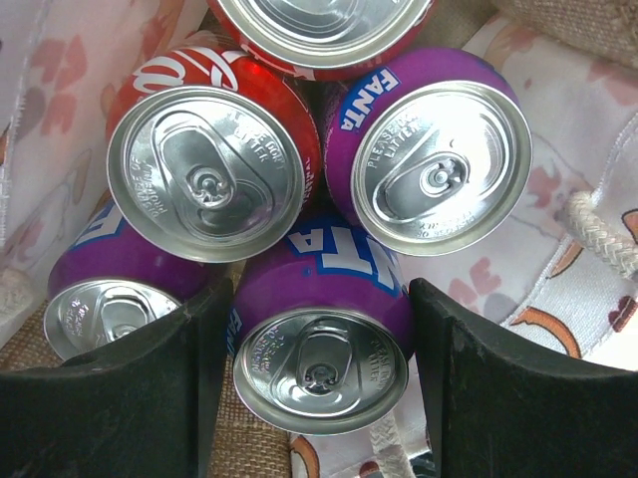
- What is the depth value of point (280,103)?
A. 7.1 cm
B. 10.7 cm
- B
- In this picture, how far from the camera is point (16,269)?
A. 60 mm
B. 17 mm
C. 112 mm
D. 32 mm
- C
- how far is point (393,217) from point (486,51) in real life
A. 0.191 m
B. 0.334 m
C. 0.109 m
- C
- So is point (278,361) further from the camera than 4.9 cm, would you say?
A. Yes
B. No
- A
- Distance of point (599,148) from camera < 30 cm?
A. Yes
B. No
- A
